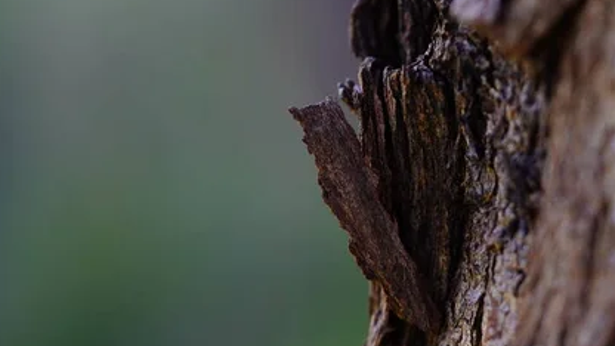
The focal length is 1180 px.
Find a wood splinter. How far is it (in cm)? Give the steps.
Position in the image: (365, 212)
Endpoints: (309, 105), (425, 330)
Span in the image = √((425 - 309)² + (330 - 105)²) = 253 px
True span ≈ 4.2 cm
Distance from the camera = focal length × true span / span in the image = 1180 × 4.2 / 253 = 19.6 cm
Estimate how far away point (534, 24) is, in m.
0.15
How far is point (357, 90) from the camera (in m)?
0.20
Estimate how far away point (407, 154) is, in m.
0.20
